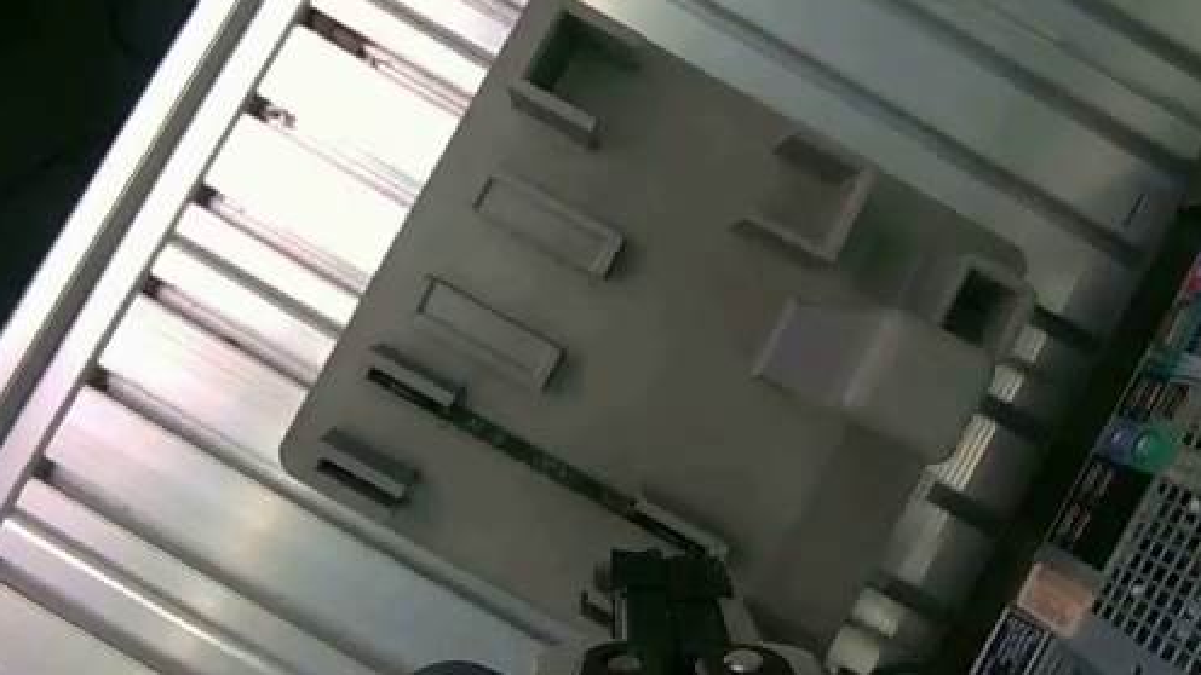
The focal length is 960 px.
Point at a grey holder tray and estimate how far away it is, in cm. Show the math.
Pixel: (633, 286)
Edge pixels: (405, 222), (906, 502)
Size in pixels = √((906 − 405)² + (502 − 222)²) = 574 px
Actual size ≈ 21.5 cm
Depth = focal length × actual size / size in pixels = 960 × 21.5 / 574 = 36.0 cm
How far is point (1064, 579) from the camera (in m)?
0.326
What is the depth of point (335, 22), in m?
0.373
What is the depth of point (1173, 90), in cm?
37.4
